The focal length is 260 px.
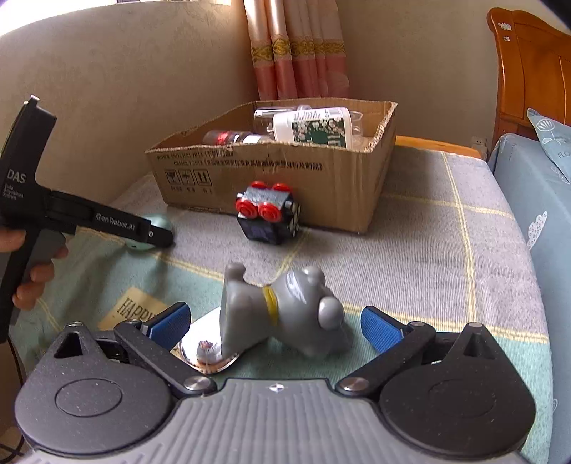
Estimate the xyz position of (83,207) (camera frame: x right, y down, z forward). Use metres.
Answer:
(-0.128, -0.025, 0.143)

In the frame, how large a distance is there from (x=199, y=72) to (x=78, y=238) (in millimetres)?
452

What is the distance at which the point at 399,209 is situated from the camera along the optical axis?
9.57 inches

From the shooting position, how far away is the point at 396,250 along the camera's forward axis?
0.202m

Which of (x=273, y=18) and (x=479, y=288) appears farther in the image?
(x=273, y=18)

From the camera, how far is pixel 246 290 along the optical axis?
0.432 ft

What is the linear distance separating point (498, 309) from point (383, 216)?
0.452ft

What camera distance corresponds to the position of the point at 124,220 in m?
0.169

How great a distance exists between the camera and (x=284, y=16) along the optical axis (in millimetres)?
506

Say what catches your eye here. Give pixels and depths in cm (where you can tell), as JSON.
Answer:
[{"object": "shiny metal disc", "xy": [203, 342]}, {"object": "grey dog figurine", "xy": [281, 306], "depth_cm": 13.2}, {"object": "checked blanket", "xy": [428, 232], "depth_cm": 21.2}]

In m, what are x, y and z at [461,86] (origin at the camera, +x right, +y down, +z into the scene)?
(0.865, -0.737, 0.848)

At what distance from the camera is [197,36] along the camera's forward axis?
462mm

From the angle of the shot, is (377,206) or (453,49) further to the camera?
(453,49)

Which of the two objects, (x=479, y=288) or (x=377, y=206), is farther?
(x=377, y=206)

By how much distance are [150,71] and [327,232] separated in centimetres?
46.5

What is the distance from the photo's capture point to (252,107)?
16.87 inches

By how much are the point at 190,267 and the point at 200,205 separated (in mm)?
92

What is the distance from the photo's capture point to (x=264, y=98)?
666 mm
